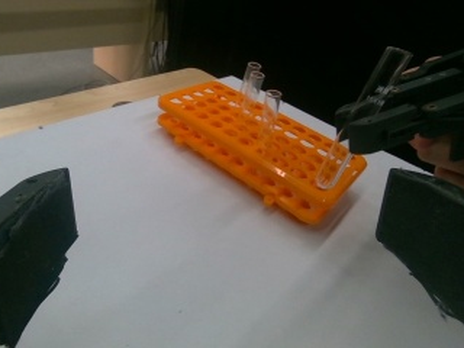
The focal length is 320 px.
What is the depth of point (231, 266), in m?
0.279
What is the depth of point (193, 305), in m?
0.244
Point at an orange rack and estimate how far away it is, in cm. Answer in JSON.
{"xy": [277, 167], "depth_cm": 32.4}
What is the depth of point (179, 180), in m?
0.358
